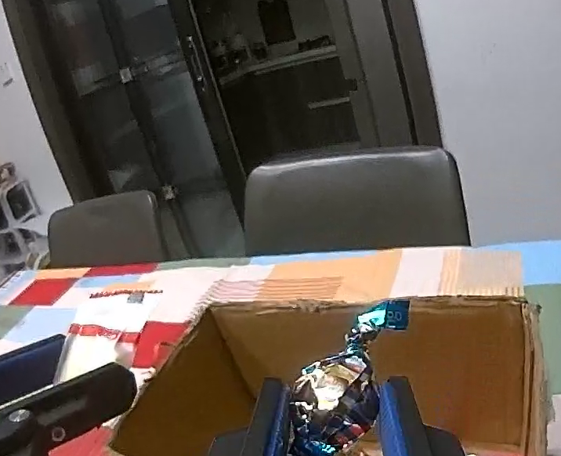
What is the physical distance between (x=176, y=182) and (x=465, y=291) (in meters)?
1.563

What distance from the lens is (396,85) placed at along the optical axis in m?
1.398

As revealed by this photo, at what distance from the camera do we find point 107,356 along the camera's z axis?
17.1 cm

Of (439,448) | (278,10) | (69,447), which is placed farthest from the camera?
(278,10)

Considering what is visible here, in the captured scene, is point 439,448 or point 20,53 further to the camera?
point 20,53

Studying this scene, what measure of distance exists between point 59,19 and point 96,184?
2.518 feet

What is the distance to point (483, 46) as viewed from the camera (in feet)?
3.732

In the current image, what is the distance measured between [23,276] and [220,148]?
87.3cm

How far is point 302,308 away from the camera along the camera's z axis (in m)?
0.326

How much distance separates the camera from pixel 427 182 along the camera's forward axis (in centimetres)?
67.1

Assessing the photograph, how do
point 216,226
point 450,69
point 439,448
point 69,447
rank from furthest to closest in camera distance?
1. point 216,226
2. point 450,69
3. point 69,447
4. point 439,448

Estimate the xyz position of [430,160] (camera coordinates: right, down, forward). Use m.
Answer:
(0.214, -0.100, 0.669)

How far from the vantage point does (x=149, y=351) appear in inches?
24.20

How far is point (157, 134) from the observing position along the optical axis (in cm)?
185.1

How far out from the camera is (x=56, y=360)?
17.8cm

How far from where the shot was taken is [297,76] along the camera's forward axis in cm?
349.7

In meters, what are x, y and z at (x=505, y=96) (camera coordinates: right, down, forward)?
(0.600, -0.367, 1.177)

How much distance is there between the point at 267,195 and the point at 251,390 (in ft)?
1.519

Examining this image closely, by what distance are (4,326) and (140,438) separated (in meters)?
0.743

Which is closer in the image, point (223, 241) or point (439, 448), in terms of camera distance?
point (439, 448)

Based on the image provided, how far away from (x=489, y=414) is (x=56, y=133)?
6.739ft

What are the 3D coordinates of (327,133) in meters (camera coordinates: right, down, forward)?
(0.344, -0.716, 3.603)

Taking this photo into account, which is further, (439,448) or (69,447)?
(69,447)
